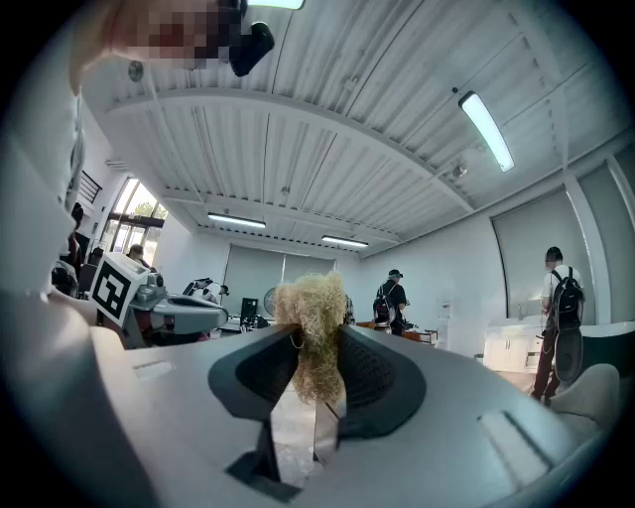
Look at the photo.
<question>Range to pixel (256, 139), in cm?</question>
<answer>136</answer>
<question>How far from the camera would you say pixel (346, 258) is, in cm?</question>
<answer>503</answer>
<question>Measure how far pixel (256, 139) and pixel (445, 325) are from each other. In cm, please.</question>
<answer>391</answer>
<question>Which of these is closer to the viewer: pixel (218, 241) or pixel (398, 323)?</question>
<answer>pixel (398, 323)</answer>
<question>Please report the distance between the lens and pixel (445, 325). In cm, please.</question>
<answer>197</answer>
<question>For this image, determine the depth of pixel (187, 274). In cm, please.</question>
<answer>341</answer>
<question>distance camera pixel (311, 253)
In cm, please.</question>
<answer>473</answer>
